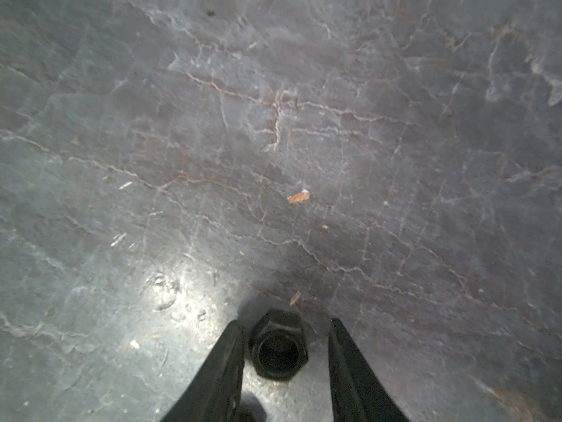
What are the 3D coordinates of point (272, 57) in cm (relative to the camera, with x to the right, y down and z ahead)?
(-0.3, -5.6, 9.1)

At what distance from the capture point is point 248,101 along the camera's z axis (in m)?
0.093

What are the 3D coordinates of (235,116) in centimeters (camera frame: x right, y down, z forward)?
(-1.8, -3.5, 9.3)

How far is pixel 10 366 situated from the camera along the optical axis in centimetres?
10.5

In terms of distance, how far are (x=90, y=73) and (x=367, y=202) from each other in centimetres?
12.0

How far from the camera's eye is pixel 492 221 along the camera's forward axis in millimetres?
95

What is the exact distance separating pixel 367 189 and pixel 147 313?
0.339 ft

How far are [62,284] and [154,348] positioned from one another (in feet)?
0.149

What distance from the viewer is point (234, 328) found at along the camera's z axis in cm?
8.9

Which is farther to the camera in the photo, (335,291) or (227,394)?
(335,291)

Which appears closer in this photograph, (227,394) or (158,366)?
(227,394)

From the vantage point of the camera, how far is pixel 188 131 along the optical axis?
0.309 ft

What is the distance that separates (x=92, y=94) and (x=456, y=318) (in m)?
0.172

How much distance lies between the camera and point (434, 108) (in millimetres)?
91

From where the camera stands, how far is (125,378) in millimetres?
104

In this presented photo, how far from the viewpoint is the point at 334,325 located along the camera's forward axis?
0.089 meters
